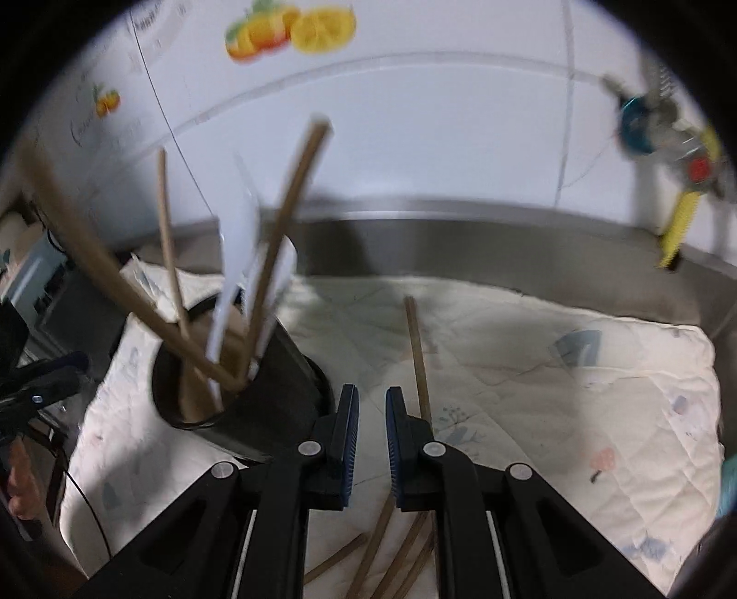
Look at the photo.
Query: Give me the range from the camera to point (394, 381).
Result: 233mm
Query: Which lies at a shorter distance from the camera: point (458, 311) or point (373, 152)?
Result: point (373, 152)
Query: What's the distance between point (428, 199) and point (155, 227)?
Result: 360mm
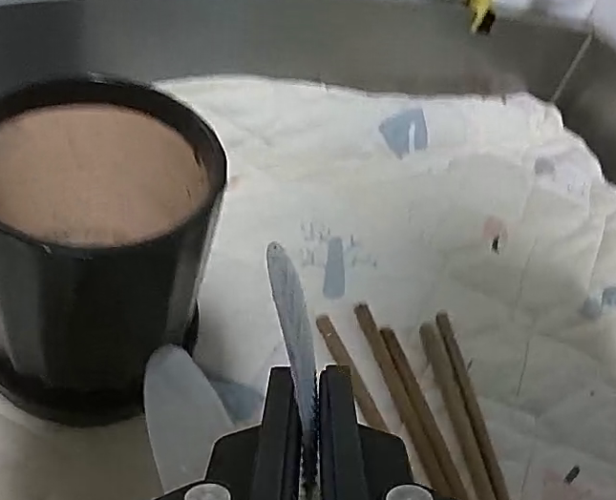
Query: Give me the range from the camera to point (190, 120).
Result: 234mm
Query: Which lies at a shorter distance from the camera: point (463, 469) or point (3, 340)?
Result: point (3, 340)
Query: What's the distance between point (210, 79) and point (450, 487)?
Result: 274mm
